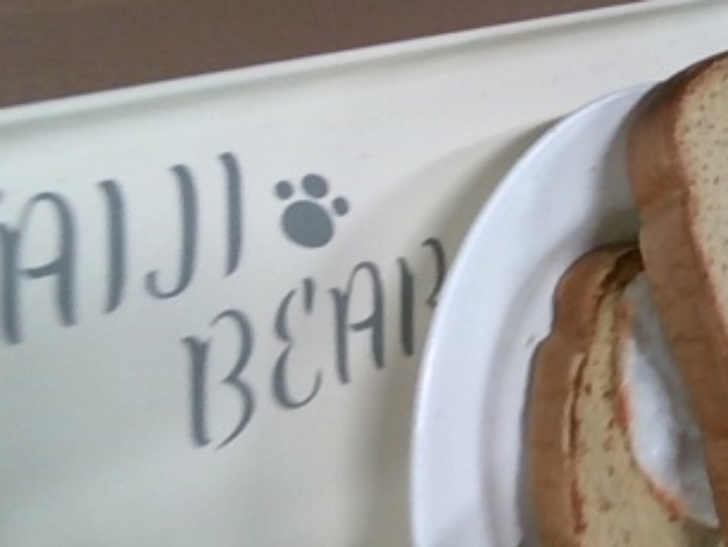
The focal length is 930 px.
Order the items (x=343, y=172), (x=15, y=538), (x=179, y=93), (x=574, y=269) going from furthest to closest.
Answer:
(x=574, y=269)
(x=343, y=172)
(x=179, y=93)
(x=15, y=538)

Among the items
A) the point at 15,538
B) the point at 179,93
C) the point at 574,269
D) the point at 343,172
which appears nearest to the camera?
the point at 15,538

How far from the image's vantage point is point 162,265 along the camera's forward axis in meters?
0.224

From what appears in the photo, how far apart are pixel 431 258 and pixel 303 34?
70mm

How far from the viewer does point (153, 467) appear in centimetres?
22.1

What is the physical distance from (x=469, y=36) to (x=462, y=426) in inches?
4.42

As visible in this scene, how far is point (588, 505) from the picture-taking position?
251 mm

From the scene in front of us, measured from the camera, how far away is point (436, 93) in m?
0.266

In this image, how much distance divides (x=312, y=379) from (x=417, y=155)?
0.069 m

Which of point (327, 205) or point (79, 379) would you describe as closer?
point (79, 379)

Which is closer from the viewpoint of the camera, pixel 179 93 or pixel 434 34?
pixel 179 93

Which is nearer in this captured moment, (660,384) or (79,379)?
(79,379)

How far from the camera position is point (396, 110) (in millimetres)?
258

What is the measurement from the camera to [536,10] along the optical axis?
28.9cm

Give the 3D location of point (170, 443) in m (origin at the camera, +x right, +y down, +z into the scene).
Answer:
(-0.043, 0.039, 0.223)

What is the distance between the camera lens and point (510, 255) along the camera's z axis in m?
0.247

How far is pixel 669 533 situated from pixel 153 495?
0.147 meters

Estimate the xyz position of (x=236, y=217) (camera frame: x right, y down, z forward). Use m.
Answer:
(-0.030, -0.014, 0.234)

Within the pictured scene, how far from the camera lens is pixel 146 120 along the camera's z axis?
8.79 inches

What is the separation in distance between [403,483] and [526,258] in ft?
0.234

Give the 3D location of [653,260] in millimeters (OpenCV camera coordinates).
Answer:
(79, -4, 245)

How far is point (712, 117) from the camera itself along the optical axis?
0.244 meters

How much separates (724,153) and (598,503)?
0.104m
